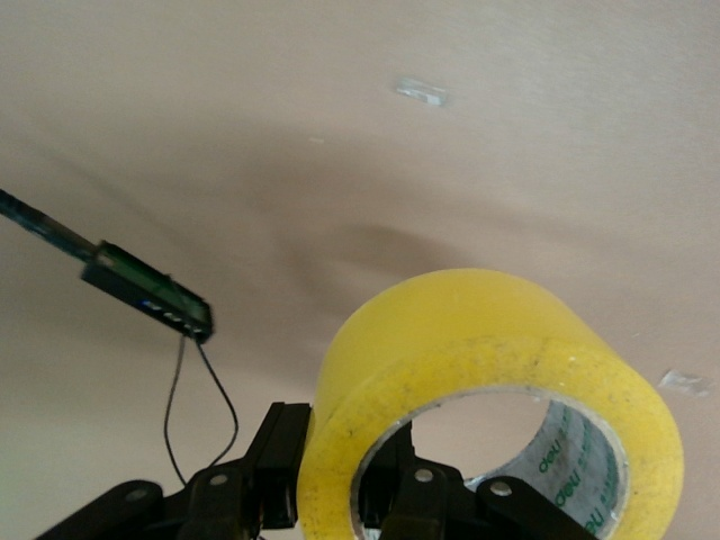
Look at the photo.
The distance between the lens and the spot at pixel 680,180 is 23 cm.
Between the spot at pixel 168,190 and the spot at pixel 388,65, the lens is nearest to the spot at pixel 388,65.
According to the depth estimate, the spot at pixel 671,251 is 24 cm from the camera.
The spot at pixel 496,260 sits 25 cm from the camera.
